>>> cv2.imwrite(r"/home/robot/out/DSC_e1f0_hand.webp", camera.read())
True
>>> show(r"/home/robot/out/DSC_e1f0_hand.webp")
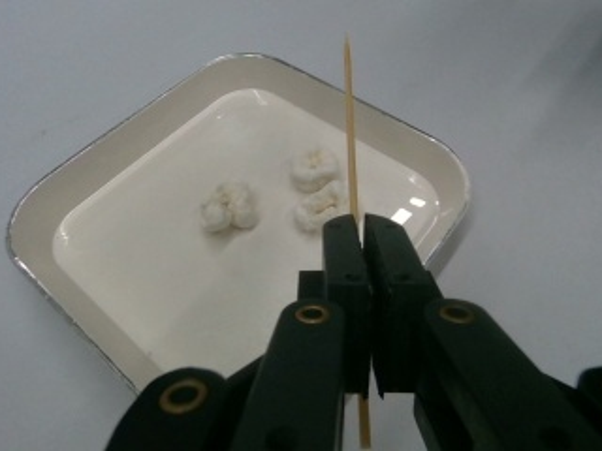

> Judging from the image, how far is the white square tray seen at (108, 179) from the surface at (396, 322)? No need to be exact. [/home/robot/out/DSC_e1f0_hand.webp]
169 mm.
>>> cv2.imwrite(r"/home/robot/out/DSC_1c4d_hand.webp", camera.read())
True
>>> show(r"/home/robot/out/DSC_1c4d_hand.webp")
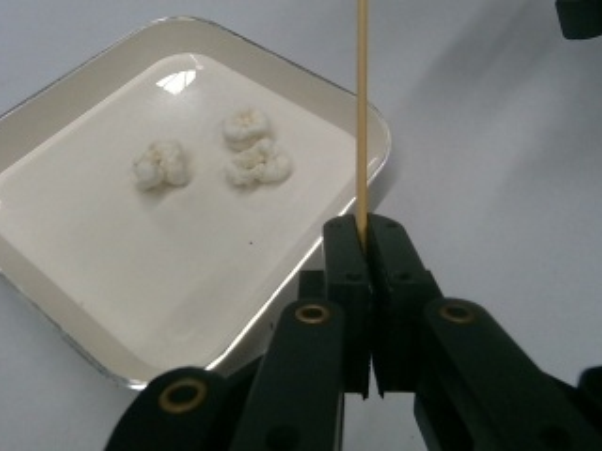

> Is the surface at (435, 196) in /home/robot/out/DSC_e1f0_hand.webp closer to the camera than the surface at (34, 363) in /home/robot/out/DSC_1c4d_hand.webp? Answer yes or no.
No.
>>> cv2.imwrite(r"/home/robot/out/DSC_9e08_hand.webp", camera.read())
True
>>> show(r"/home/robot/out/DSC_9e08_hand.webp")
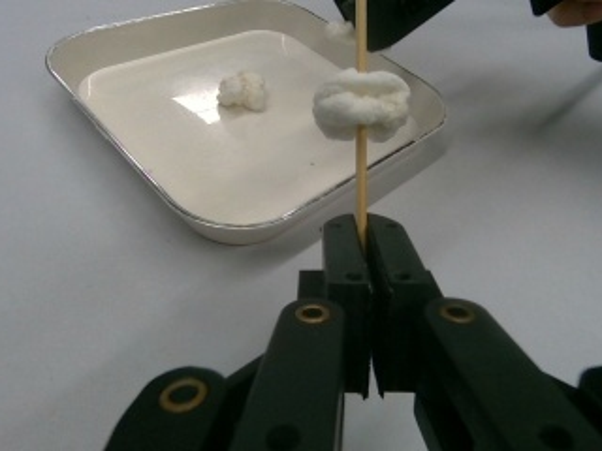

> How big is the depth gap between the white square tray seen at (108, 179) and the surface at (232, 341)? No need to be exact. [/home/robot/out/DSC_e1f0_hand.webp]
43 mm.
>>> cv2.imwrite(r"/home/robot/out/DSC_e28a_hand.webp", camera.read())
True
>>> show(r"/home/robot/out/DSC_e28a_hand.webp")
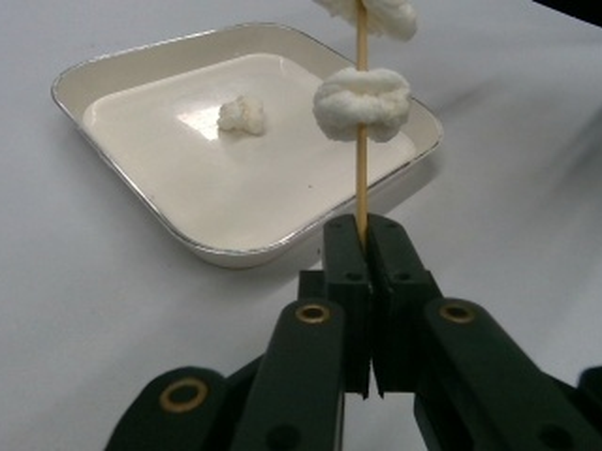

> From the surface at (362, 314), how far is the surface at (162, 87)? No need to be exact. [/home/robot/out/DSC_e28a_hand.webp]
204 mm.
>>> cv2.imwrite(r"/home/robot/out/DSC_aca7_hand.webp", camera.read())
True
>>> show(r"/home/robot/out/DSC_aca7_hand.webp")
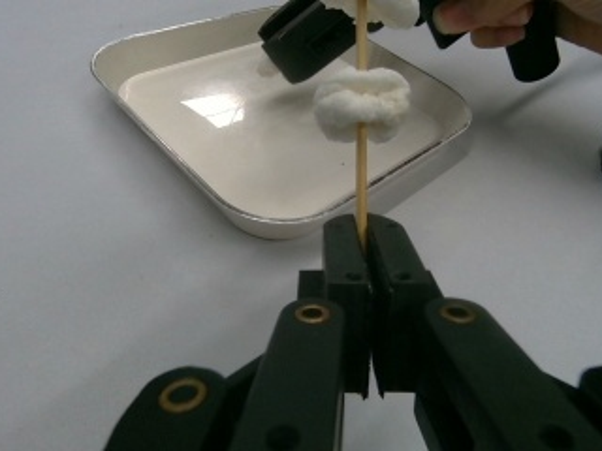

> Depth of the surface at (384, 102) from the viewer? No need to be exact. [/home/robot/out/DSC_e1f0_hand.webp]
221 mm.
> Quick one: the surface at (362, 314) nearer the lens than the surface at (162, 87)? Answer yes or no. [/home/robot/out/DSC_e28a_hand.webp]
Yes.
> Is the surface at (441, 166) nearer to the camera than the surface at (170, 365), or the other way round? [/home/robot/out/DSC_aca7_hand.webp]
The surface at (170, 365).
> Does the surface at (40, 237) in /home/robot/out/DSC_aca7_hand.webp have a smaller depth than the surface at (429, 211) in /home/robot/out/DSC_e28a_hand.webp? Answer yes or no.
Yes.
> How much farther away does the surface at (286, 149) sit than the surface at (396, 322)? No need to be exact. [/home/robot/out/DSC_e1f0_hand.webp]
129 mm.
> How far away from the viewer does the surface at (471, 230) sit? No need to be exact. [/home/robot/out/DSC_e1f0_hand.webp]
175 mm.
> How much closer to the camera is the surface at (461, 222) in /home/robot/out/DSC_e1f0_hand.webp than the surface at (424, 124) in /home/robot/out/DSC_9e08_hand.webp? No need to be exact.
35 mm.
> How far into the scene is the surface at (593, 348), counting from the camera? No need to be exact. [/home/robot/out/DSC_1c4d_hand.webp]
148 mm.
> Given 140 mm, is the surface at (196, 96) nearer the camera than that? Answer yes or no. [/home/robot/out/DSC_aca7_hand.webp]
No.
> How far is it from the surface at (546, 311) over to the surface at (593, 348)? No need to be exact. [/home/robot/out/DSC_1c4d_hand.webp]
20 mm.
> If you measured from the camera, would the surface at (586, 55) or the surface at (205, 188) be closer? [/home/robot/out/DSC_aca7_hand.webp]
The surface at (205, 188).
